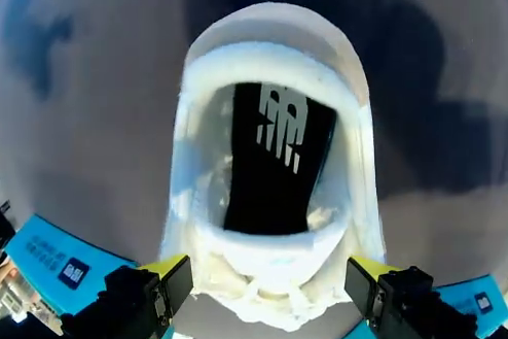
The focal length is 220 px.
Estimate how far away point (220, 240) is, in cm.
9.6
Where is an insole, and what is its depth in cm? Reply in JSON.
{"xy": [282, 129], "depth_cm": 12.5}
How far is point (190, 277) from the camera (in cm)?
10.1
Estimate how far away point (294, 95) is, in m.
0.112
